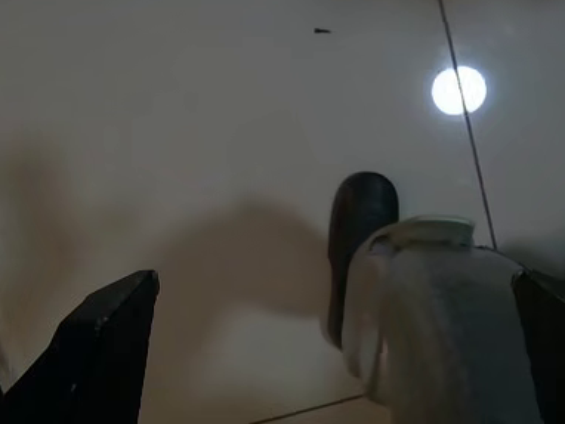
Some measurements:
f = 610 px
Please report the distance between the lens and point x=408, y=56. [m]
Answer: 0.623 metres.
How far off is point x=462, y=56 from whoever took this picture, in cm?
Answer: 62.2 centimetres.
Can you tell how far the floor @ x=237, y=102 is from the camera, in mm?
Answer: 632 millimetres.
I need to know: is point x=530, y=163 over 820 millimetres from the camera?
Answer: No.
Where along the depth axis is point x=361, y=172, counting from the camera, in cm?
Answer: 64.0 centimetres.
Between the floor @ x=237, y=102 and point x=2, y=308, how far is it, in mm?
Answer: 348 millimetres.
